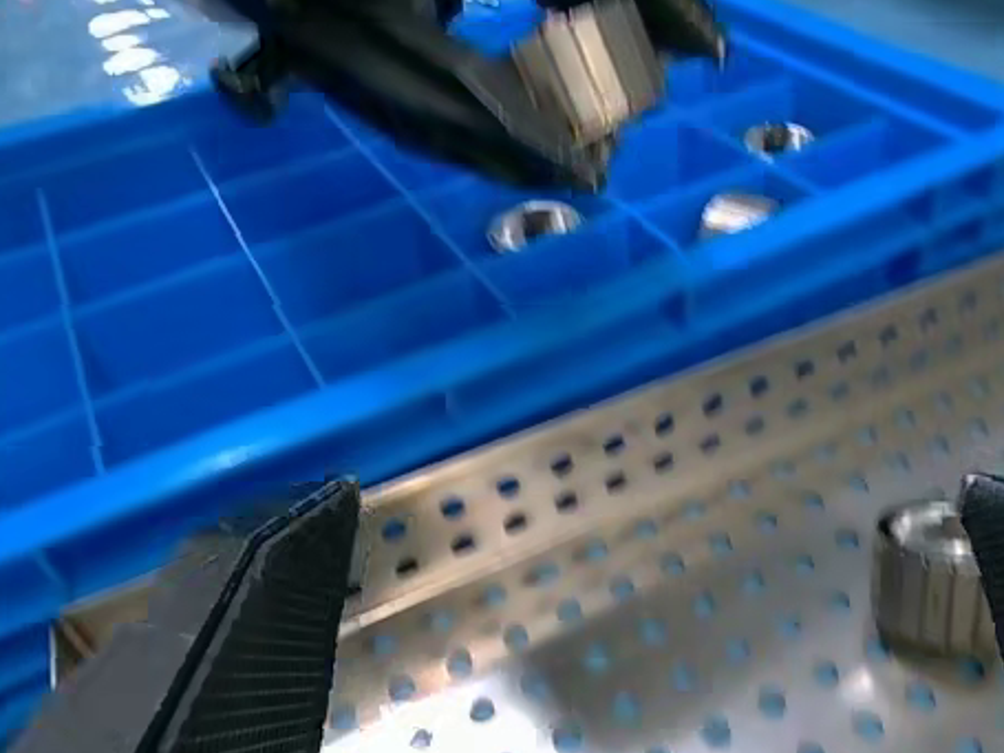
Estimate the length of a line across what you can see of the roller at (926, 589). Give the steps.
True span ≈ 3.7 cm
Edge pixels: (909, 502), (940, 657)
Span in the image = sqrt((940 - 909)^2 + (657 - 502)^2) = 158 px
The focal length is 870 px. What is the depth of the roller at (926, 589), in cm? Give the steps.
Distance from the camera = focal length * true span / span in the image = 870 * 3.7 / 158 = 20.4 cm
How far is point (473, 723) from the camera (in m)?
0.196
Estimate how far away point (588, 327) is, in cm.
21.4
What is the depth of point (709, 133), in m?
0.326
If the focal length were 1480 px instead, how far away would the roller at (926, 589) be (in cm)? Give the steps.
Distance from the camera = focal length * true span / span in the image = 1480 * 3.7 / 158 = 34.7 cm
